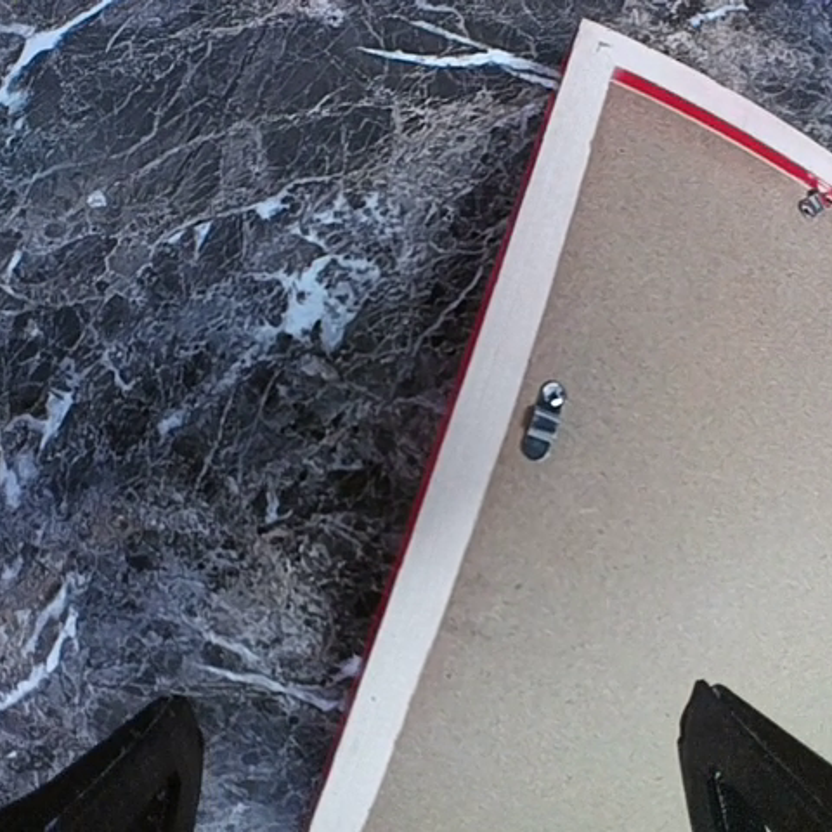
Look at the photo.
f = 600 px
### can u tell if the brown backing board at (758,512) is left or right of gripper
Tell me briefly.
It's right for the brown backing board at (758,512).

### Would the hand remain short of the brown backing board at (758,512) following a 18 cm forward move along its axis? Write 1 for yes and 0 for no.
0

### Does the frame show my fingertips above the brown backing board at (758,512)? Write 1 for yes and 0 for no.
0.

